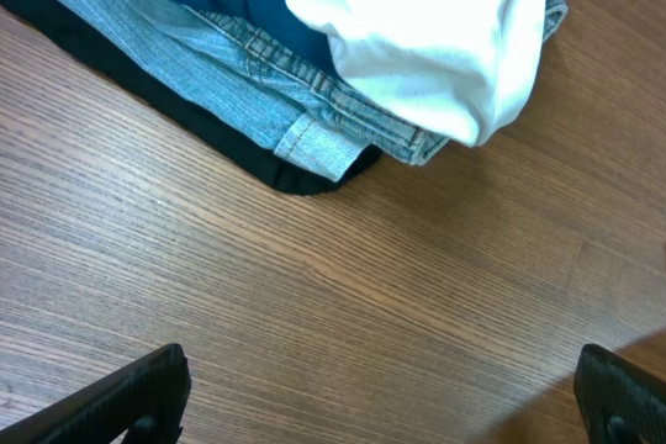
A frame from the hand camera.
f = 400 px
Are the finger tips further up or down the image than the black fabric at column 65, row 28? In the image, the finger tips appear further down.
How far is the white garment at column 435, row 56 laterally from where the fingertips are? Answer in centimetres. That's 1.6 cm to the right.
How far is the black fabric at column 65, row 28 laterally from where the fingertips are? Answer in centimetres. That's 15.6 cm to the left.
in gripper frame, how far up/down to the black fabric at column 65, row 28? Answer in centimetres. Shift 7.2 cm up.
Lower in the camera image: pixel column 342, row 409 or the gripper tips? Pixel column 342, row 409 is lower in the camera image.
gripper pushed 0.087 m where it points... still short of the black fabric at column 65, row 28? yes
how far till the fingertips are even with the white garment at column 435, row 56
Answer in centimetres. Close to 5.8 cm.
